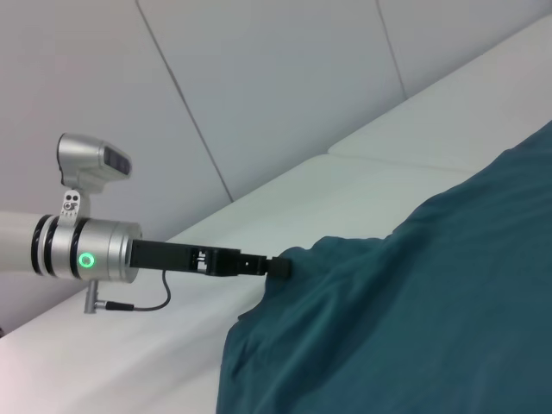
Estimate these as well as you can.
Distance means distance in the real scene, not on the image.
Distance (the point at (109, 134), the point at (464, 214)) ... 53.3 centimetres
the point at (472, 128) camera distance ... 71.3 centimetres
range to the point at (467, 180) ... 57.5 centimetres
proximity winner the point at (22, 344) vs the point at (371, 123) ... the point at (22, 344)
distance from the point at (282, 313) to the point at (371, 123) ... 53.5 centimetres
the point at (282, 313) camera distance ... 47.7 centimetres
